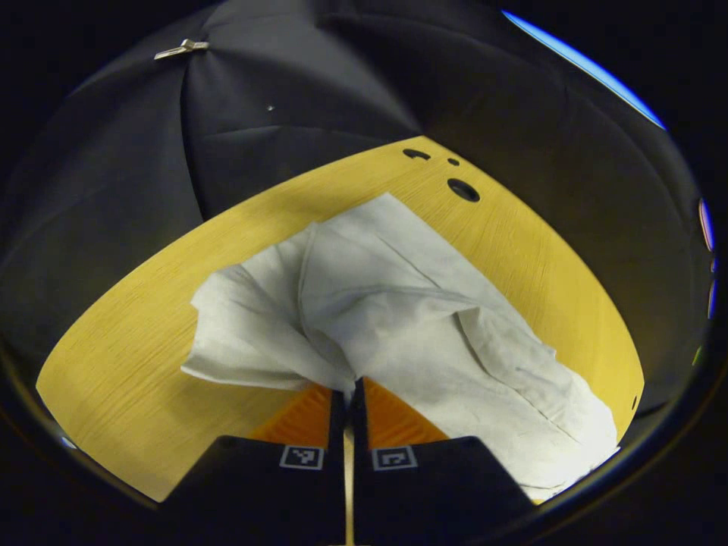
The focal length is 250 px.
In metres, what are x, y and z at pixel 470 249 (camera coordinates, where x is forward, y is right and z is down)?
(0.245, 0.116, -0.029)

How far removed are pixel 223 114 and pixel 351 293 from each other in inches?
20.15

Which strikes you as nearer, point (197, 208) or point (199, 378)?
point (199, 378)

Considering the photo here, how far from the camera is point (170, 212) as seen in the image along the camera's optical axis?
0.398 meters

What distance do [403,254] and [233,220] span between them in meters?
0.154

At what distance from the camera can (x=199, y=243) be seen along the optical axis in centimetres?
16.8

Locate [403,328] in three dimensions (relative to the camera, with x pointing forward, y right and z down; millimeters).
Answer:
(150, 25, 40)

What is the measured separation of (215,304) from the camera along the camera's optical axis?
0.127 meters

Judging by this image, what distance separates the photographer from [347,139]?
46.0 cm

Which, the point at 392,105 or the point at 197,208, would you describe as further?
the point at 197,208

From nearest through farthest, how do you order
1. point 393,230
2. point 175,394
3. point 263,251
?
point 175,394 → point 263,251 → point 393,230

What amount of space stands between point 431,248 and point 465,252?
0.163 ft

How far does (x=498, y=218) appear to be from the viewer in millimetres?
309

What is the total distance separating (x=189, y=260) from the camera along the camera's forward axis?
157 millimetres

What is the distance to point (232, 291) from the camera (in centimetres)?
13.5

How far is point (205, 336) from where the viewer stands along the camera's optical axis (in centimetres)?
12.1

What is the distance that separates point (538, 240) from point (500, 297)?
0.205 meters
